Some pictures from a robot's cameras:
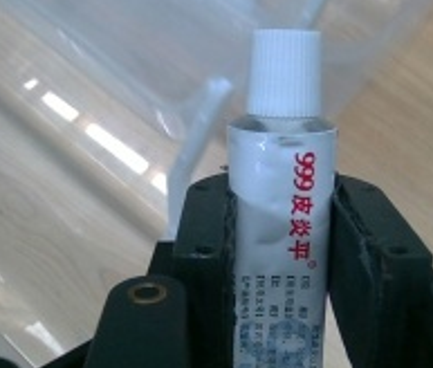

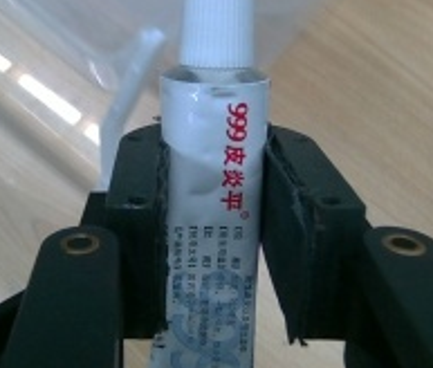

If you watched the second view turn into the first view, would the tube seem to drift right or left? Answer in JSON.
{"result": "right"}
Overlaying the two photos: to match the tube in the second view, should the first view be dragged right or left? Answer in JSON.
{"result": "left"}
